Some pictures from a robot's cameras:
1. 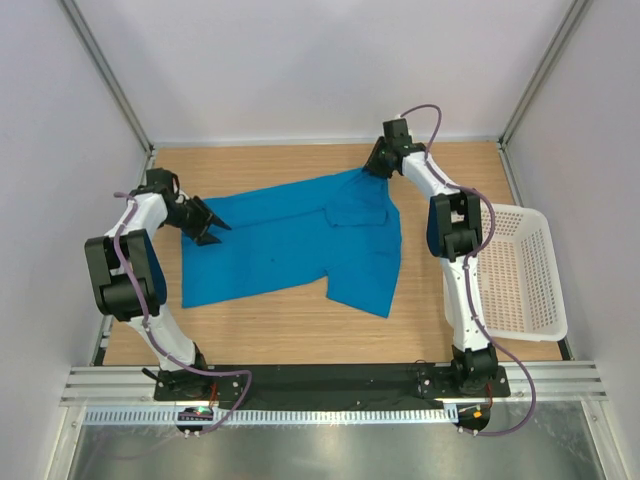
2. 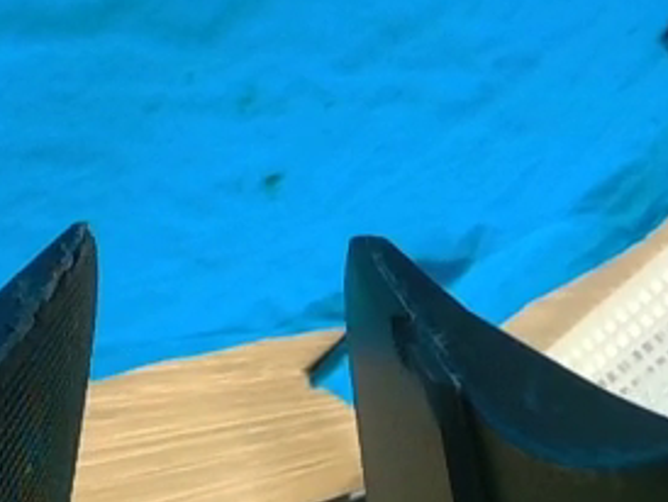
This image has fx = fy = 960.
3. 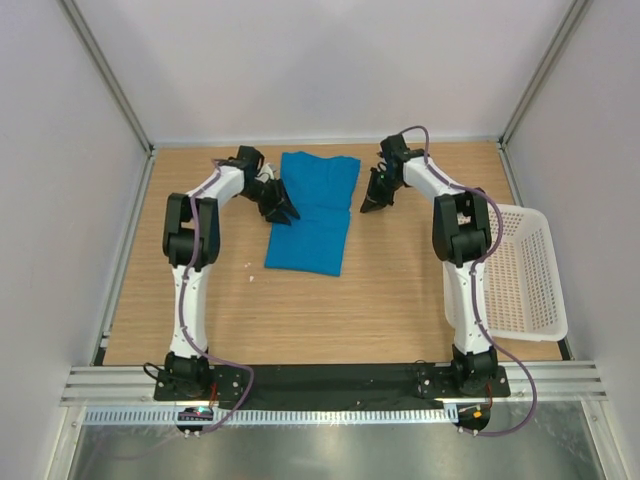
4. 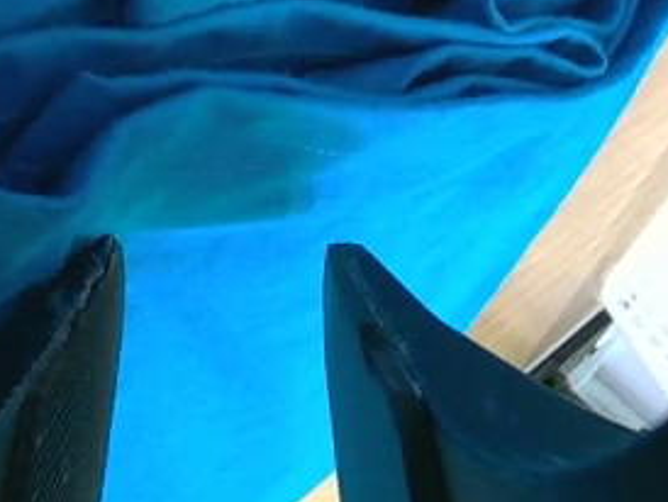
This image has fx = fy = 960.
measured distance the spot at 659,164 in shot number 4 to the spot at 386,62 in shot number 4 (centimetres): 36.7
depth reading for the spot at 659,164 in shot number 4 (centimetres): 48.6
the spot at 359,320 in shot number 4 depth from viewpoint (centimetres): 10.7
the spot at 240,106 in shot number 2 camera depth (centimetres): 24.9
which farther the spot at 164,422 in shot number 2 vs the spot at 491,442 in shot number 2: spot at 164,422 in shot number 2
